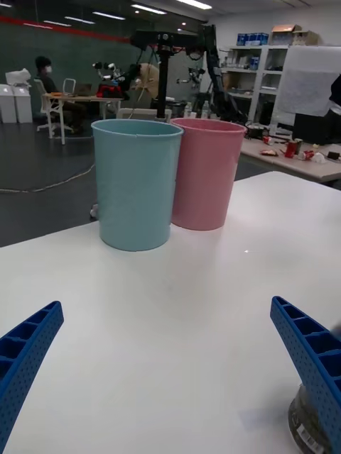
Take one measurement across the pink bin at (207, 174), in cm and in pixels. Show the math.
True size ≈ 26.8 cm
Opposite edges: (207, 230), (208, 119)
Size in the image = √((208 − 207)² + (230 − 119)²) = 111 px
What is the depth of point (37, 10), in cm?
560.8
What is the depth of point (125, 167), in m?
0.46
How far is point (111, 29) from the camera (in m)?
6.64
